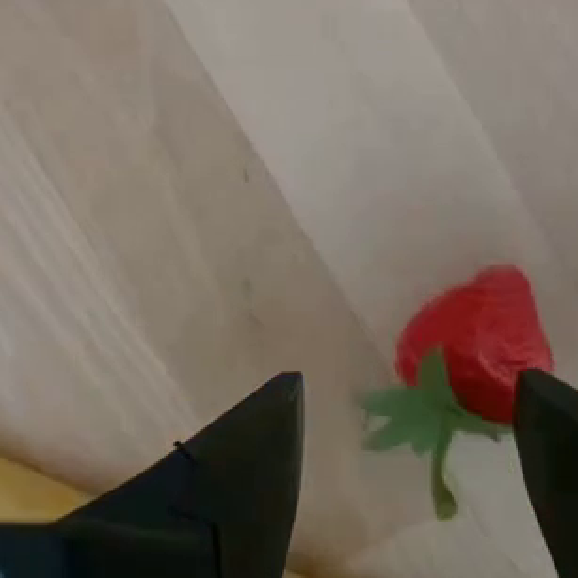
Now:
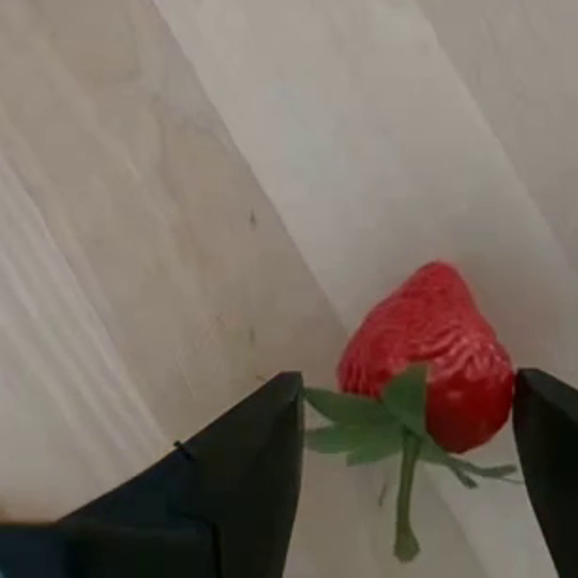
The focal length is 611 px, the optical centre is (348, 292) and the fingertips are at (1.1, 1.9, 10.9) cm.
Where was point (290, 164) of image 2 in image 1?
[280, 128]
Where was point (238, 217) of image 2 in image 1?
[232, 173]
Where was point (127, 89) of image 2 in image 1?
[127, 58]
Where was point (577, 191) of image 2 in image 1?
[540, 154]
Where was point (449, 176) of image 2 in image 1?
[426, 142]
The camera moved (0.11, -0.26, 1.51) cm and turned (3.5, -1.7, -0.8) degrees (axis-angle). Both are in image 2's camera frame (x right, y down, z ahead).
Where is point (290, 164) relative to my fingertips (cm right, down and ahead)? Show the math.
In image 1: (280, 128)
Lens distortion: small
With the camera's turn undone = (280, 128) rotated by (-3.5, 1.7, 0.8) degrees = (301, 167)
Disparity in x = 301 − 290 = 11 px
Pixels from centre = 301 − 348 = -47 px
Depth = (focal length × move right − pixels from centre × move ahead) ÷ disparity = (611 × 0.11 − (-47) × 1.51) ÷ 11 = (67.21 − (-70.97)) ÷ 11 = 138.18 ÷ 11 = 12.6 cm
Right of the camera = (x − centre x) × depth ÷ focal length = (290 − 348) × 12.6 ÷ 611 = -1.2 cm
Down from the camera = (y − centre y) × depth ÷ focal length = (164 − 292) × 12.6 ÷ 611 = -2.6 cm
From the fingertips = (right, down, depth) − fingertips = (-1.2, -2.6, 12.6) − (1.1, 1.9, 10.9) = (-2.3, -4.5, 1.7) cm
Between the fingers? no
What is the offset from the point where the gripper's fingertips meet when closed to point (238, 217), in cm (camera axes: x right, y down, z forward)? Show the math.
In image 1: (232, 173)
Lens distortion: small
With the camera's turn undone = (232, 173) rotated by (-3.5, 1.7, 0.8) degrees = (253, 210)
Disparity in x = 253 − 238 = 15 px
Pixels from centre = 253 − 348 = -95 px
Depth = (focal length × move right − pixels from centre × move ahead) ÷ disparity = (611 × 0.11 − (-95) × 1.51) ÷ 15 = (67.21 − (-143.45)) ÷ 15 = 210.66 ÷ 15 = 14.0 cm
Right of the camera = (x − centre x) × depth ÷ focal length = (238 − 348) × 14.0 ÷ 611 = -2.5 cm
Down from the camera = (y − centre y) × depth ÷ focal length = (217 − 292) × 14.0 ÷ 611 = -1.7 cm
From the fingertips = (right, down, depth) − fingertips = (-2.5, -1.7, 14.0) − (1.1, 1.9, 10.9) = (-3.6, -3.6, 3.1) cm
Between the fingers? no
